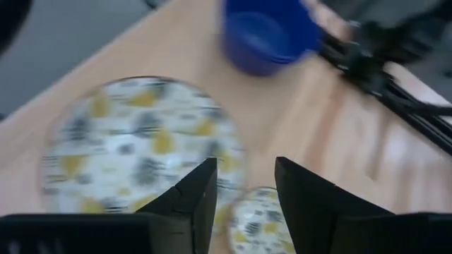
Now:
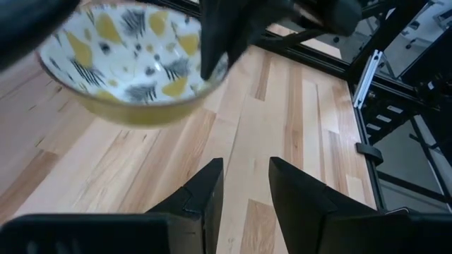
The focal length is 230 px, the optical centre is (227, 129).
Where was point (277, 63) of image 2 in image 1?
[399, 128]
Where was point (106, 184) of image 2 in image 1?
out of view
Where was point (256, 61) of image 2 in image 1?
[379, 122]
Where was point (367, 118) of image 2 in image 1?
out of view
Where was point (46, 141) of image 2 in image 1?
hidden
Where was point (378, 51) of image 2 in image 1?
out of view
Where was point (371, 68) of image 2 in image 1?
out of view
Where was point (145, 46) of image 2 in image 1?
hidden
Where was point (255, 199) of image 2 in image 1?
out of view
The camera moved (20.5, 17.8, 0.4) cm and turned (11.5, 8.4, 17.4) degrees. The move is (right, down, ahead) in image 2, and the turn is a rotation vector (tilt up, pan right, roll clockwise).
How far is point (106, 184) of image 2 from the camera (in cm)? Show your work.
Same point in image 1: out of view, so can't triangulate
Depth: about 30.0 cm
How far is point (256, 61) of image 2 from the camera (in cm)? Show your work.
Same point in image 1: (379, 122)
Lens distortion: small
With the camera's turn undone = (379, 122) rotated by (-11.5, -8.4, -17.4) degrees = (333, 130)
Parallax in x = 333 - 256 = 77 px
Pixels from centre = 333 - 227 = 106 px
Depth = (focal length * move right - pixels from centre * move ahead) / parallax = (230 * 20.5 - 106 * 0.4) / 77 = (4715 - 42.4) / 77 = 4672.6 / 77 = 60.7 cm
